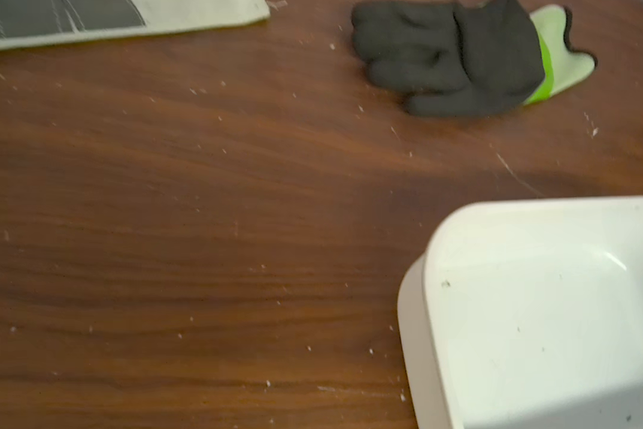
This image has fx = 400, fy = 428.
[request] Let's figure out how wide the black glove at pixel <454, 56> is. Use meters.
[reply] approx. 0.097 meters
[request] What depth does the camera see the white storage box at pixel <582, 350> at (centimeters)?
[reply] approx. 30.0 centimeters
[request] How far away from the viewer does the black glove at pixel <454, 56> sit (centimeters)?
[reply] approx. 32.5 centimeters
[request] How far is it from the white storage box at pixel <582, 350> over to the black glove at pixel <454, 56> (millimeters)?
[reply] approx. 234 millimeters
